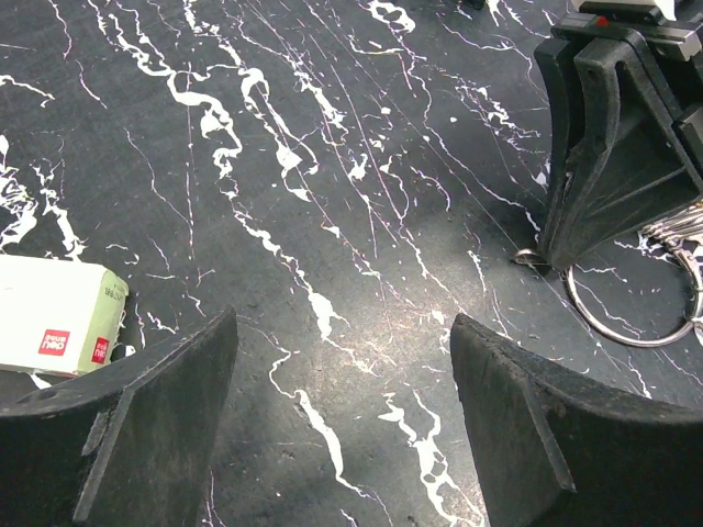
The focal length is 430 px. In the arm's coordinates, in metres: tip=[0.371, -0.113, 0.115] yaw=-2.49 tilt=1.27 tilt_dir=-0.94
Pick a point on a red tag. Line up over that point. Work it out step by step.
Red tag: at (55, 340)
Going straight down, the gripper lands at: (331, 369)
Error right in the image ≈ -0.136 m
Error up in the image ≈ 0.006 m
Image right, in the arm's axes = (cos(yaw), sin(yaw)) = (cos(-2.49), sin(-2.49)) = (-0.795, -0.606)
Image up, in the arm's axes = (-sin(yaw), cos(yaw)) = (0.606, -0.795)
Move = error right · image right + error up · image up = -0.136 · (-0.795, -0.606) + 0.006 · (0.606, -0.795) = (0.112, 0.078) m
New position = tip + move = (0.371, -0.113) + (0.112, 0.078) = (0.483, -0.035) m
Length of the move = √(0.112² + 0.078²) = 0.136 m
Lined up before the move (within 0.02 m)? 0.136 ≥ 0.02, so no
